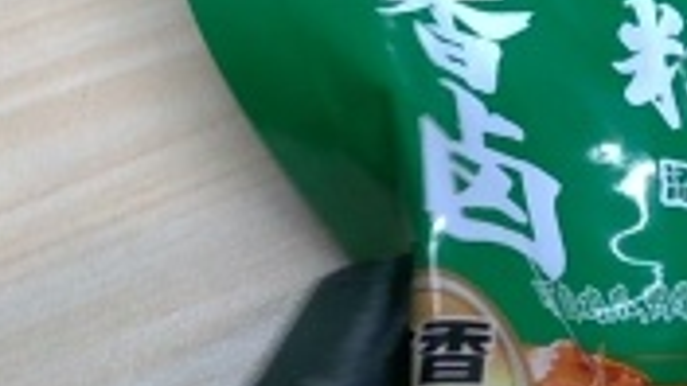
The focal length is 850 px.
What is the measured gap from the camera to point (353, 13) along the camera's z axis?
103 mm

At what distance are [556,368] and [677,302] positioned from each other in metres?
0.02

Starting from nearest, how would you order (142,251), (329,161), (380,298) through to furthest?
(380,298), (329,161), (142,251)

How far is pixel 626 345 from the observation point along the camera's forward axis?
8.7 centimetres

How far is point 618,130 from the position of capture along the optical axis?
0.10m

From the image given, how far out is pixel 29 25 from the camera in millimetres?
156

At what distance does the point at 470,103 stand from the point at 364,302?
29mm

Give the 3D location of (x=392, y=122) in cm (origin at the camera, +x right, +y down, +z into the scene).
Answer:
(0.6, -0.8, 9.8)

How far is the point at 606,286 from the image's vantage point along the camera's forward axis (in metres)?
0.09

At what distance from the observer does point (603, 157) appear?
9.6 cm

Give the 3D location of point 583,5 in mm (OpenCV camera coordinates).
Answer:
(33, -26, 114)

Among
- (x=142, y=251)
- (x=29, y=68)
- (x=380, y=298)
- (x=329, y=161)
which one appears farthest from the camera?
(x=29, y=68)

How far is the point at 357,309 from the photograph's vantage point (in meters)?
0.08

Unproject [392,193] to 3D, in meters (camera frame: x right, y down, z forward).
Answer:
(0.006, 0.000, 0.100)

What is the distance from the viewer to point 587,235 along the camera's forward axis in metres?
0.09

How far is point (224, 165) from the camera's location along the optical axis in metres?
0.14

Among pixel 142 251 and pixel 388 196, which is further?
pixel 142 251

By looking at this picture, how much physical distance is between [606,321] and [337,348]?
0.103 ft

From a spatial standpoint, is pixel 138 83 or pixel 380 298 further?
pixel 138 83

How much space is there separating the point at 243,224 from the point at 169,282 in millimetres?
13

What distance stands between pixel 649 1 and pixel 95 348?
0.293ft

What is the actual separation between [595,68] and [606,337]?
1.66 inches

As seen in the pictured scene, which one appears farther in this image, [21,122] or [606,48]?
[21,122]
